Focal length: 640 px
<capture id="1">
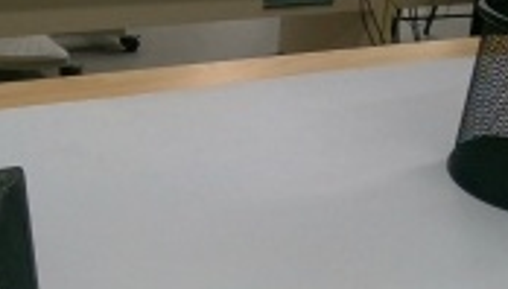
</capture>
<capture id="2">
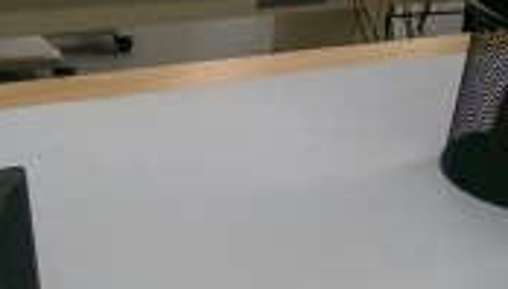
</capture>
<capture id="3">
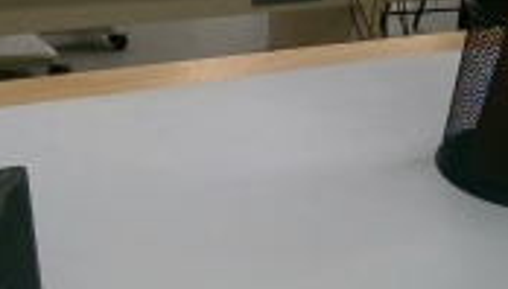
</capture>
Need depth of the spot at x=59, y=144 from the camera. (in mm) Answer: roughly 368 mm
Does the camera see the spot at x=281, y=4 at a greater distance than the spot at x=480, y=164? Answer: yes
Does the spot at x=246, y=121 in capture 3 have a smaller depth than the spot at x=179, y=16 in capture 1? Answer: yes
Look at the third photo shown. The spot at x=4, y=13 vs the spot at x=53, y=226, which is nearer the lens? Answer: the spot at x=53, y=226
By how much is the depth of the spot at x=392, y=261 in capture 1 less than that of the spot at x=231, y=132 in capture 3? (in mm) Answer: 104 mm
